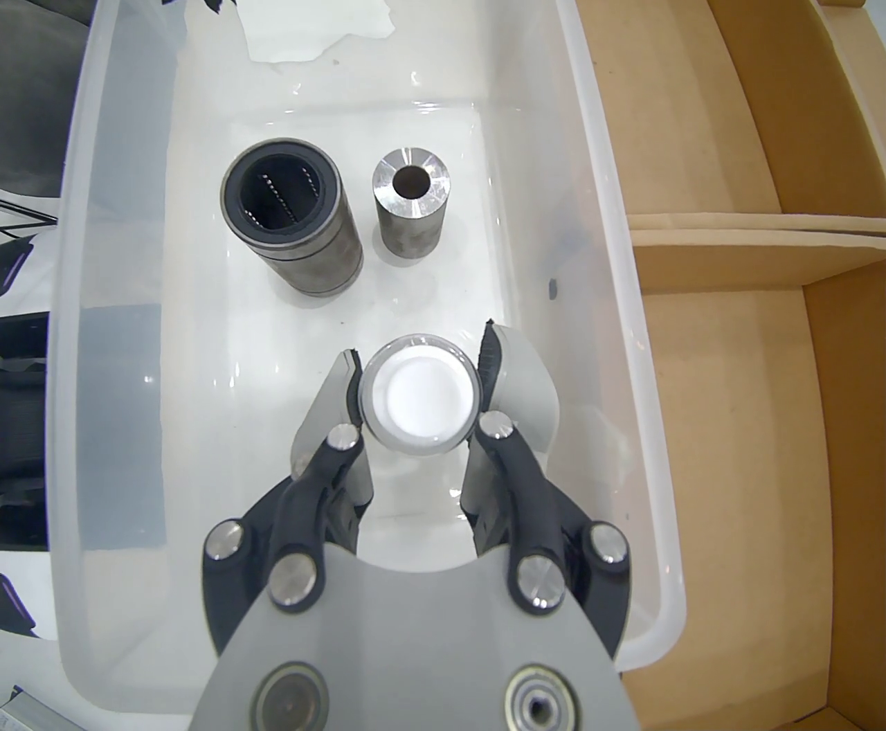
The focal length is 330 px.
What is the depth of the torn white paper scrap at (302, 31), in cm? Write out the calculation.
Real size: about 7.8 cm
Edges: (244, 31), (392, 31)
Size in pixels = 392 - 244 = 148 px
Distance = focal length * real size / size in pixels = 330 * 7.8 / 148 = 17.4 cm
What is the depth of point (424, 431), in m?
0.098
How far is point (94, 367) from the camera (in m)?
0.108
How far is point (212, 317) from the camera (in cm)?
19.7
